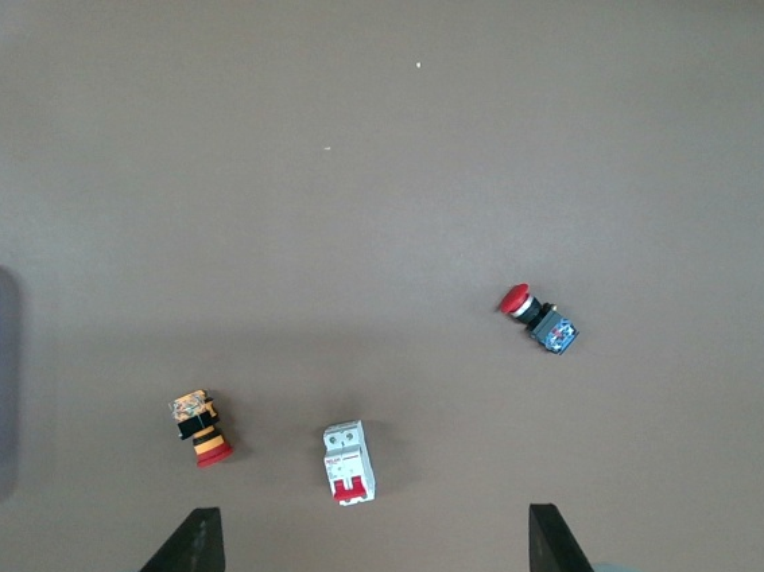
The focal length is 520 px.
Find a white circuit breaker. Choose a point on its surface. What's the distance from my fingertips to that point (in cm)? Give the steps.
Where the fingertips would meet: pixel (375, 514), depth ~ 16.4 cm
White circuit breaker: pixel (348, 463), depth ~ 50.6 cm
Forward = object depth - fingertip depth = 50.6 - 16.4 = 34.2 cm
Right of the fingertips ~ -4.9 cm
Down from the fingertips ~ 7.5 cm
Distance = sqrt(forward**2 + right**2 + down**2) = sqrt(34.2**2 + (-4.9)**2 + 7.5**2) = 35.4 cm
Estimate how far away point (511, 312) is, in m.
0.537
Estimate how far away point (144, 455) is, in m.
0.566
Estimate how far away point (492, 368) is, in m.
0.564
